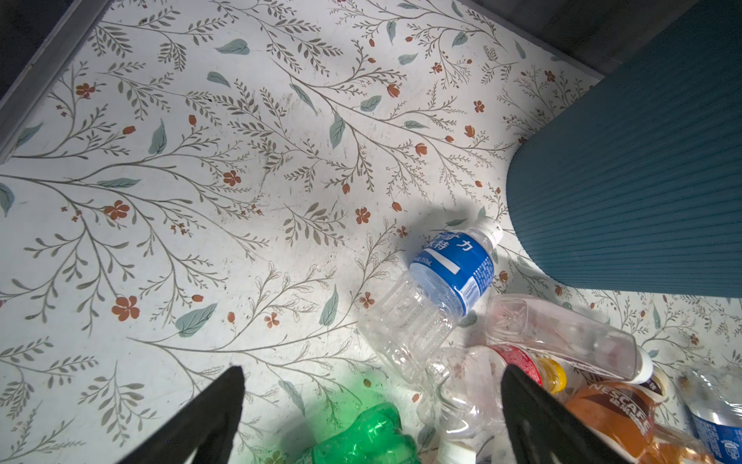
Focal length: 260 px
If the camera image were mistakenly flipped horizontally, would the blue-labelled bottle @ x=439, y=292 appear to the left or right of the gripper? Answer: Left
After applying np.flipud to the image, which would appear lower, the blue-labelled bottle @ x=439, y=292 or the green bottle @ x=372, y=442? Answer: The blue-labelled bottle
